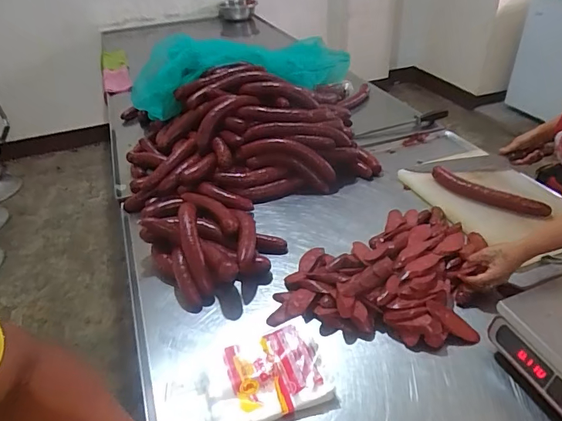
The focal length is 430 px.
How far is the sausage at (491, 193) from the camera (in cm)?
111.5
